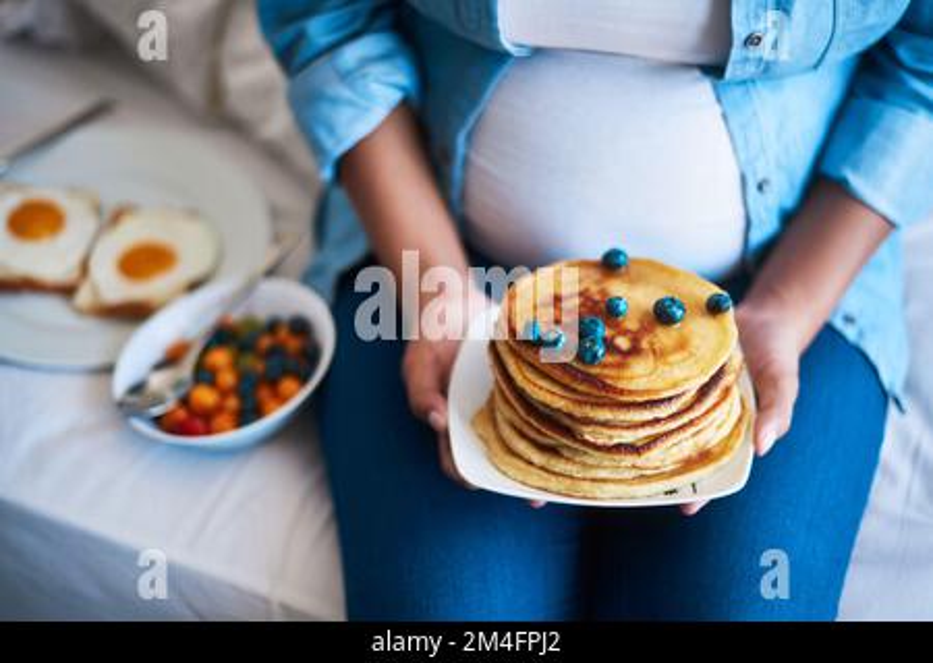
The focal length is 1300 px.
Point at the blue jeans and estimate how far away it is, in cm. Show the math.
Pixel: (583, 545)
Edges: (334, 504), (861, 516)
Size in pixels = sqrt((861 - 334)^2 + (516 - 504)^2) = 527 px
Actual size ≈ 31.7 cm
Depth = focal length * actual size / size in pixels = 1300 * 31.7 / 527 = 78.2 cm
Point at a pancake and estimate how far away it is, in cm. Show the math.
Pixel: (604, 485)
Edges: (492, 460), (724, 463)
Size in pixels = sqrt((724 - 492)^2 + (463 - 460)^2) = 232 px
Actual size ≈ 12.7 cm
Depth = focal length * actual size / size in pixels = 1300 * 12.7 / 232 = 71.2 cm
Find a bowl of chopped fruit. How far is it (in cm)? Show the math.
Pixel: (233, 363)
Edges: (115, 396), (332, 322)
Size in pixels = sqrt((332 - 115)^2 + (396 - 322)^2) = 229 px
Actual size ≈ 15.9 cm
Depth = focal length * actual size / size in pixels = 1300 * 15.9 / 229 = 90.3 cm
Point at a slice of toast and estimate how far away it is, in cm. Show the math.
Pixel: (121, 307)
Edges: (112, 318), (125, 206)
Size in pixels = sqrt((125 - 112)^2 + (318 - 206)^2) = 113 px
Actual size ≈ 8.3 cm
Depth = focal length * actual size / size in pixels = 1300 * 8.3 / 113 = 95.5 cm
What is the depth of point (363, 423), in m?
0.831
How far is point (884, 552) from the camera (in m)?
0.827
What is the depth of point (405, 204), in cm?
85.5
